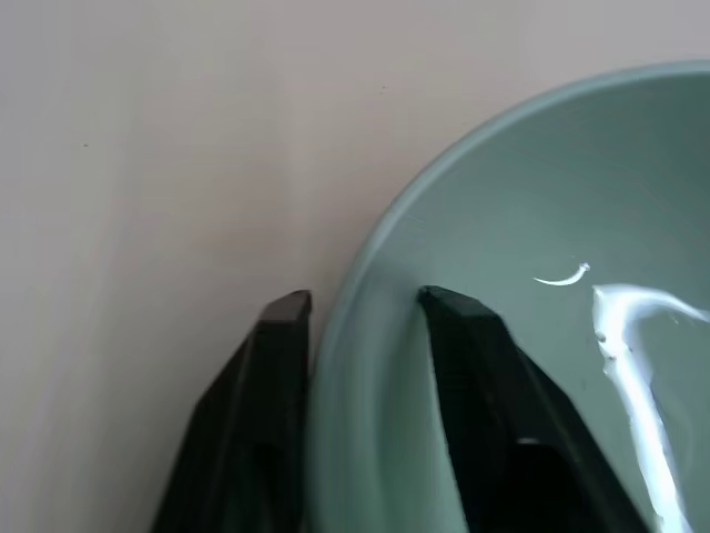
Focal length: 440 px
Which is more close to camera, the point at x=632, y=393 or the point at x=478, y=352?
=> the point at x=478, y=352
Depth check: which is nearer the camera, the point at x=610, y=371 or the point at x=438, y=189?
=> the point at x=438, y=189
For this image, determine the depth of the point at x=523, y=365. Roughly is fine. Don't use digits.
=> seven centimetres
